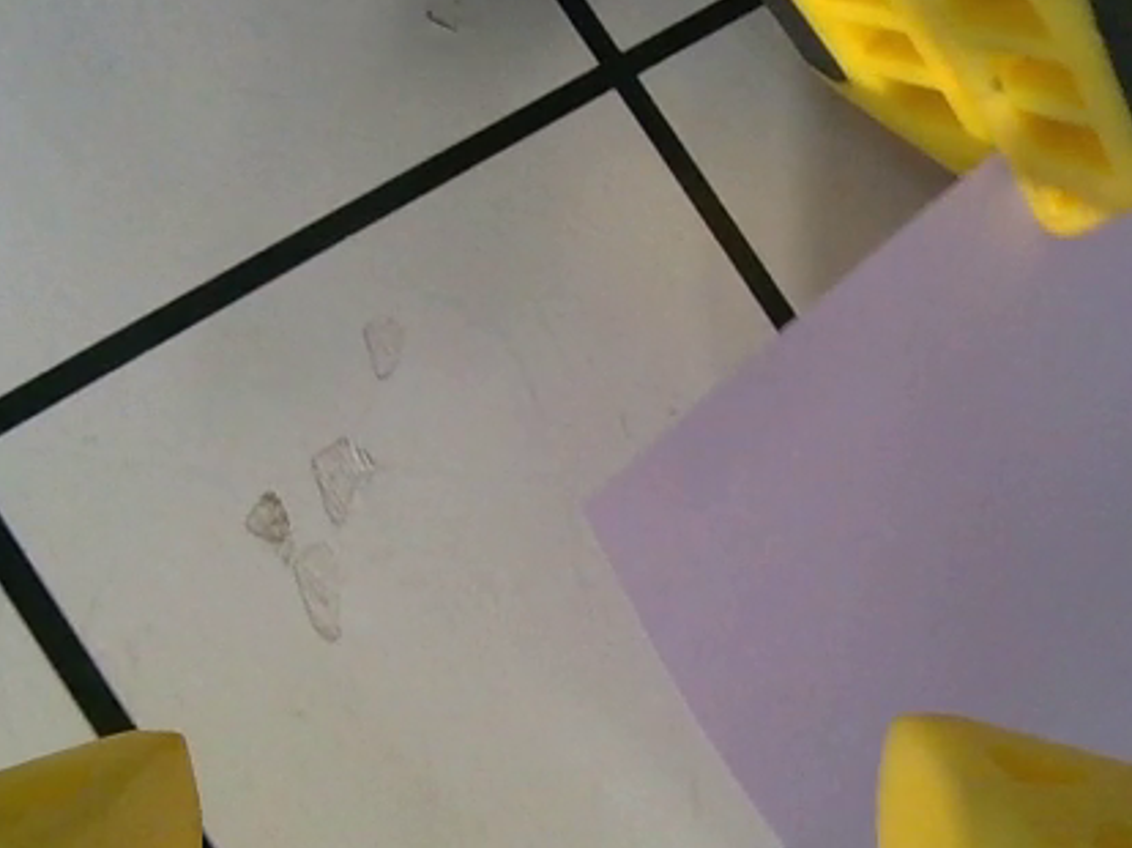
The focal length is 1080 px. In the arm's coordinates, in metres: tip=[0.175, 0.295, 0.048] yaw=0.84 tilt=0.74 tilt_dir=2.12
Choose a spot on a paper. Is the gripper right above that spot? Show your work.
Paper: at (1051, 488)
Spot straight below the gripper: (448, 746)
Offset right in the image ≈ 0.090 m
Offset up in the image ≈ 0.032 m
Image right, in the arm's axes = (cos(yaw), sin(yaw)) = (cos(0.84), sin(0.84)) = (0.667, 0.745)
Image up, in the arm's axes = (-sin(yaw), cos(yaw)) = (-0.745, 0.667)
Move = offset right × image right + offset up × image up = 0.090 × (0.667, 0.745) + 0.032 × (-0.745, 0.667) = (0.036, 0.088) m
New position = tip + move = (0.175, 0.295) + (0.036, 0.088) = (0.211, 0.383) m
Length of the move = √(0.036² + 0.088²) = 0.095 m
Lined up (within 0.02 m)? 0.095 ≥ 0.02, so no
